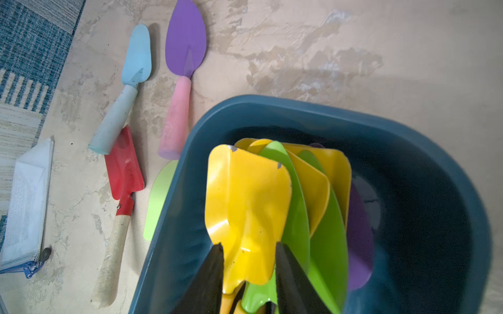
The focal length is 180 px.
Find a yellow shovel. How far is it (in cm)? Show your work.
Pixel: (248, 207)
Edges: (243, 281), (251, 153)
Size in the image = √((251 - 243)² + (281 - 153)²) = 128 px
Physical size ≈ 8.8 cm
Depth = focal length · physical size / size in the image = 180 · 8.8 / 128 = 12.4 cm
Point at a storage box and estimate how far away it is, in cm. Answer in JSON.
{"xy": [408, 141], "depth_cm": 8.3}
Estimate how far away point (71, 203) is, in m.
0.318
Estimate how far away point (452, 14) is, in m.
0.138
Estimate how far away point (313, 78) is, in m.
0.175
